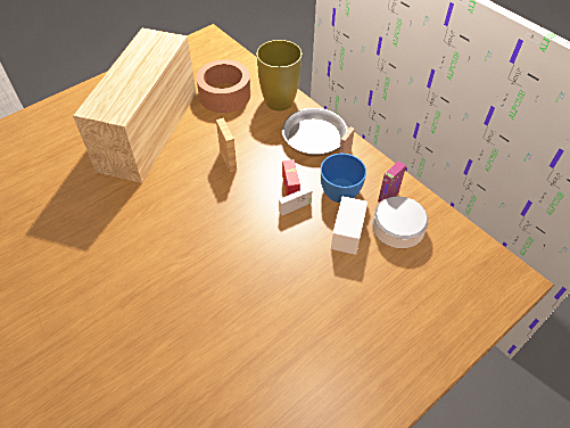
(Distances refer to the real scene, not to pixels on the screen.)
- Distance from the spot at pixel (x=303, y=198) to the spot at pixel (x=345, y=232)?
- 10.6 centimeters
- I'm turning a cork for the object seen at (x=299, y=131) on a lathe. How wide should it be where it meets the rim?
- 11.5 centimeters
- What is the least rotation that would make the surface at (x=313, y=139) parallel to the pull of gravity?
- 90°
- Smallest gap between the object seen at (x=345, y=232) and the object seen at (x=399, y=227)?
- 1.4 centimeters
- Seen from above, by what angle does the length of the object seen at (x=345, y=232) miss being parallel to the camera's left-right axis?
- 75°
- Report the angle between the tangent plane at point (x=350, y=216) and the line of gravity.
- 90°
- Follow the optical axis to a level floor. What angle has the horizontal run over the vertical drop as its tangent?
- 37°
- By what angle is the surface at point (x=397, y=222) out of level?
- 0°
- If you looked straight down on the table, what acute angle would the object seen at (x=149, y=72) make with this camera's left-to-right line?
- 74°
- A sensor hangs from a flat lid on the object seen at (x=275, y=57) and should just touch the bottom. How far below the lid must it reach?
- 11.0 centimeters
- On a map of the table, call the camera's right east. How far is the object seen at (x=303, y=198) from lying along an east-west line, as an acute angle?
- 29°
